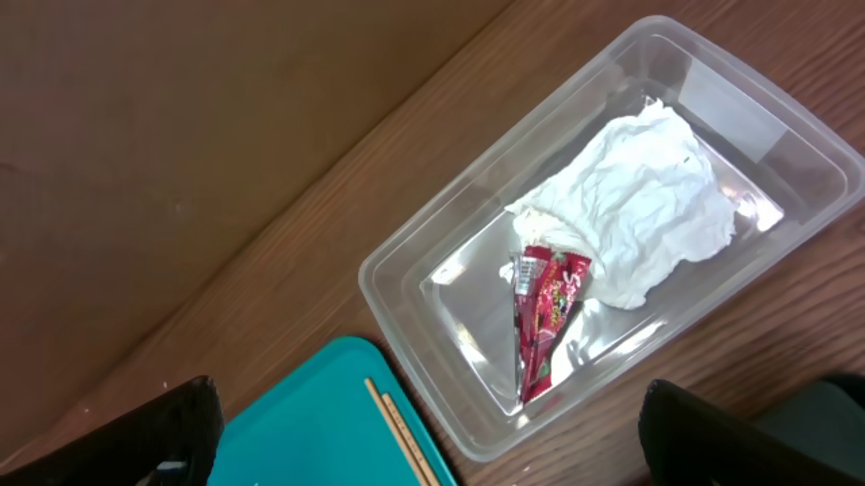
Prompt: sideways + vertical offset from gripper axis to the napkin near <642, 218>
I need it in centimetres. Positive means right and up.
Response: (17.8, -6.4)

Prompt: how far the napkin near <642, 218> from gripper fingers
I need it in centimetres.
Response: 33.1

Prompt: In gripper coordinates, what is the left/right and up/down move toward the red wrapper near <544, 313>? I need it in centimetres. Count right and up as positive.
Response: (9.3, -13.3)

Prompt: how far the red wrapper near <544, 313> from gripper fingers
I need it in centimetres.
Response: 28.3

